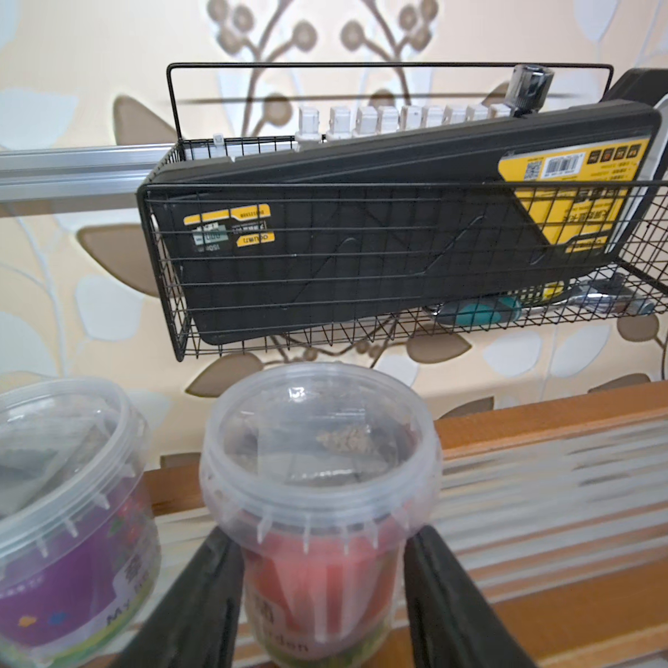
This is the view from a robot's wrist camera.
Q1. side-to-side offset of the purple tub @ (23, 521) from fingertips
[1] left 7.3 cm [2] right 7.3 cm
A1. [1] left 7.3 cm

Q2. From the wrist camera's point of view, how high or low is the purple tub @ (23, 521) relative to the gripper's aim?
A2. Up 0.9 cm.

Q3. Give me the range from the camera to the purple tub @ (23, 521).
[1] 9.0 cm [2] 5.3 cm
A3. [1] 9.0 cm

